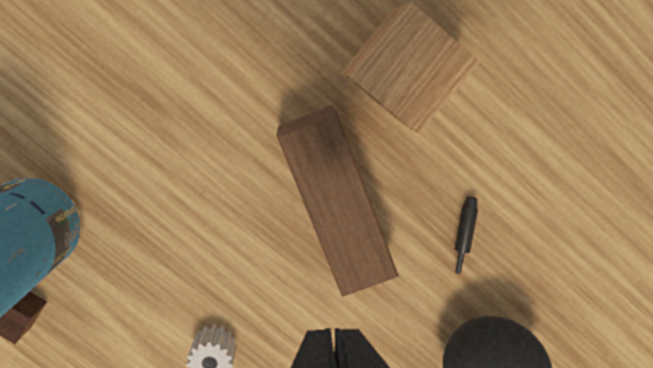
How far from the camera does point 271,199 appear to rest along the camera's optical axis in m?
0.288

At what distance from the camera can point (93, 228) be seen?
286mm

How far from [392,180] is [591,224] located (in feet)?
0.386

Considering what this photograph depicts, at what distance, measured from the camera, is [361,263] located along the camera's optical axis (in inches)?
10.38

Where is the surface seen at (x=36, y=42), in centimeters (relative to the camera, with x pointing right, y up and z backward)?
(-15.3, 7.5, -25.9)

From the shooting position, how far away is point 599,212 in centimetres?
30.2

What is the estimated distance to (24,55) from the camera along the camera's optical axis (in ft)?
0.854

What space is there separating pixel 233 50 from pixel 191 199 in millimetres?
86

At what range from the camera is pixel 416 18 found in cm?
22.8

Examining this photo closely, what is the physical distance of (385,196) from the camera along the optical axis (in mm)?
292

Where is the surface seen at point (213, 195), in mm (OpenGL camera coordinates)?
(-64, -6, -286)

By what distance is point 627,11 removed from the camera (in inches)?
10.81

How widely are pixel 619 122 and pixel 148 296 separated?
0.284 metres

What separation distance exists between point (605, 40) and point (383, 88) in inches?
5.24
